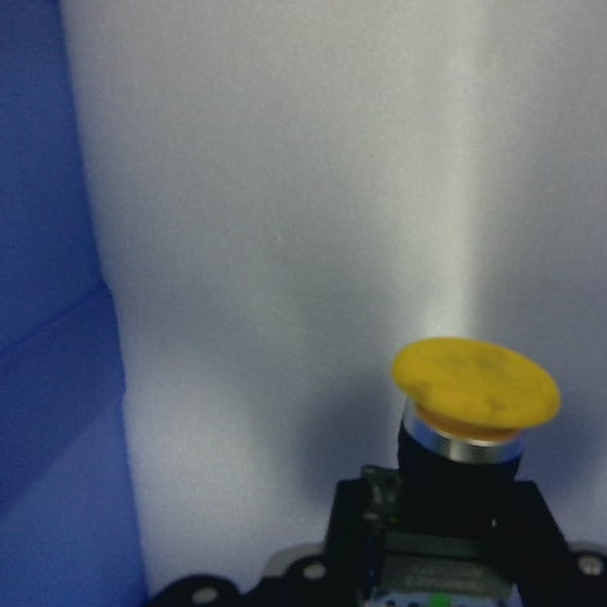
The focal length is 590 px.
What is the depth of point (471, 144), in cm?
15.7
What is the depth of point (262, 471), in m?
0.187
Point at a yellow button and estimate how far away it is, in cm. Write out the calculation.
Location: (472, 388)
Opposite edges: (392, 373), (559, 406)
Size in the image = sqrt((559 - 392)^2 + (406 - 373)^2) = 170 px
Real size ≈ 4.1 cm
Depth = focal length * real size / size in the image = 590 * 4.1 / 170 = 14.2 cm
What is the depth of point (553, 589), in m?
0.115
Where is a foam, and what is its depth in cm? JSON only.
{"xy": [331, 183], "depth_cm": 16.0}
